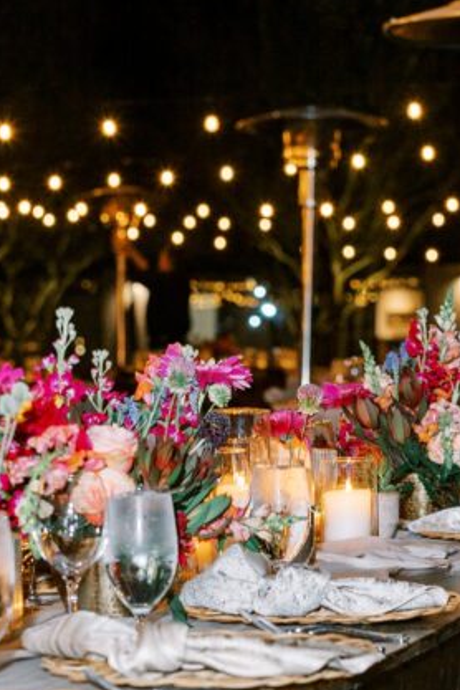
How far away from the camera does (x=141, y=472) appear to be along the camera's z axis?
2620mm

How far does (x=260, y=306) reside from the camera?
1161 inches

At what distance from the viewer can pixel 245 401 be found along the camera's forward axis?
42.7ft

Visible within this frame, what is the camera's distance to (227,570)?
2534 mm

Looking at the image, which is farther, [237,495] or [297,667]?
[237,495]

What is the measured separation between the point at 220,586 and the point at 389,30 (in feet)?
12.5

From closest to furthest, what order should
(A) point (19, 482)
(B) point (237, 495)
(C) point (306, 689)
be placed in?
(C) point (306, 689) → (A) point (19, 482) → (B) point (237, 495)

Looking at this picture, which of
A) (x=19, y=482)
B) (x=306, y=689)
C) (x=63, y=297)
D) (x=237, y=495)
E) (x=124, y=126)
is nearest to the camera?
(x=306, y=689)

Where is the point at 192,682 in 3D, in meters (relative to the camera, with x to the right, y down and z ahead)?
(-0.04, 0.38, 1.95)

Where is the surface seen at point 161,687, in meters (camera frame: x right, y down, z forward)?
(-0.08, 0.38, 1.92)

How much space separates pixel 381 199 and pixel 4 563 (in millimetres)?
23306

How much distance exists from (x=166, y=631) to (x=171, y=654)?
3 cm

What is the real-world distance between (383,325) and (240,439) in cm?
3632

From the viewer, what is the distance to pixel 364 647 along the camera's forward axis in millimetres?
2164

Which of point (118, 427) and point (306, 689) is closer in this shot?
point (306, 689)

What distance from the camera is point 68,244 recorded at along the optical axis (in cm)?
2901

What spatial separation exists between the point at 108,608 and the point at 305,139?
5.82m

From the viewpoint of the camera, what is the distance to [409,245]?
89.7ft

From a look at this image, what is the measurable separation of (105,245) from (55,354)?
26.3 meters

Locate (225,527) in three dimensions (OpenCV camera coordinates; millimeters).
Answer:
(-7, 282, 2718)

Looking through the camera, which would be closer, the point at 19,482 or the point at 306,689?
the point at 306,689

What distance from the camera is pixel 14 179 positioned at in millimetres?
25441

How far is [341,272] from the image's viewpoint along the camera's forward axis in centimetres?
2570
